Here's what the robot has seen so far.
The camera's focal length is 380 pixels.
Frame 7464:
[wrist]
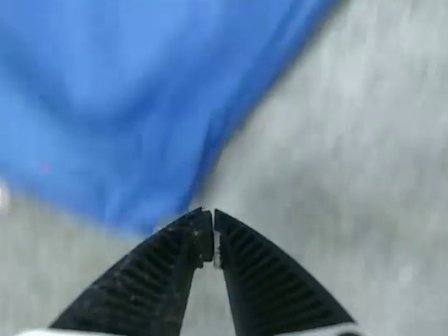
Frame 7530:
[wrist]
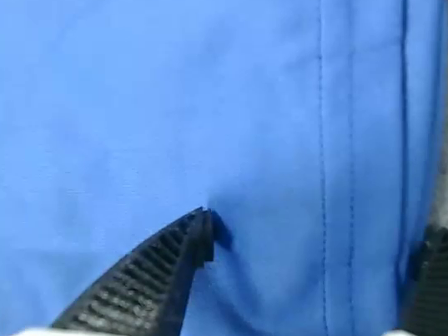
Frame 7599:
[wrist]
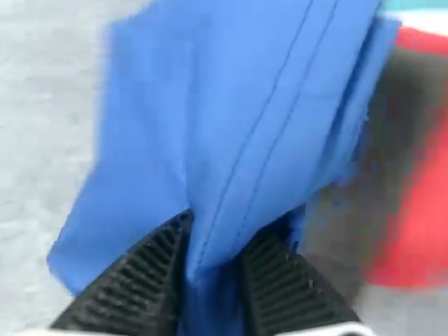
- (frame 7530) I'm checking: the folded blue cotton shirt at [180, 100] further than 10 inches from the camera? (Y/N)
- N
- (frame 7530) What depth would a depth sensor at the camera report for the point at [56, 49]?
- 5.7 inches
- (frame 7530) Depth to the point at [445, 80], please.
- 3.9 inches
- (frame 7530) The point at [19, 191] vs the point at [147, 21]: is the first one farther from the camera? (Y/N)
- Y
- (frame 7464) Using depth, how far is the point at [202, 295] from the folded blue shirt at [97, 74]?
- 3.9 inches
